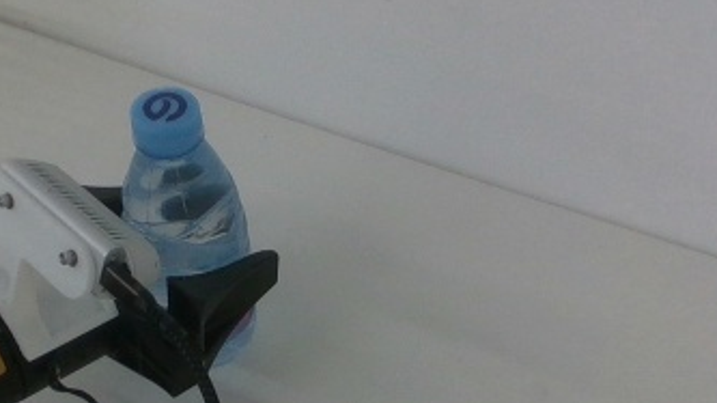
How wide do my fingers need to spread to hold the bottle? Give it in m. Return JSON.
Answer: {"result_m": 0.049}
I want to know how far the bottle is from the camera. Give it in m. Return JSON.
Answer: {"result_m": 0.445}
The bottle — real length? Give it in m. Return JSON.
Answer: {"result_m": 0.087}
